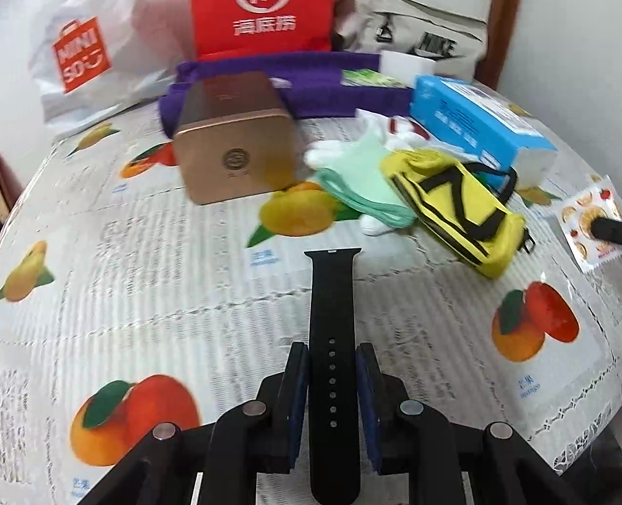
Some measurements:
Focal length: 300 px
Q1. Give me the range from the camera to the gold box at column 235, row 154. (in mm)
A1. 186 mm

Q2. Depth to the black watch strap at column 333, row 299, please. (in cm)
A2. 14.1 cm

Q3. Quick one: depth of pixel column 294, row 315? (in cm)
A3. 15.1 cm

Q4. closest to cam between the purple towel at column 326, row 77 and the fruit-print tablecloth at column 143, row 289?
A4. The fruit-print tablecloth

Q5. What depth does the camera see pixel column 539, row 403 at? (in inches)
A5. 4.4 in

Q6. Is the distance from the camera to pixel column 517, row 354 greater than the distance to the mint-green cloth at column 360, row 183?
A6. Nope

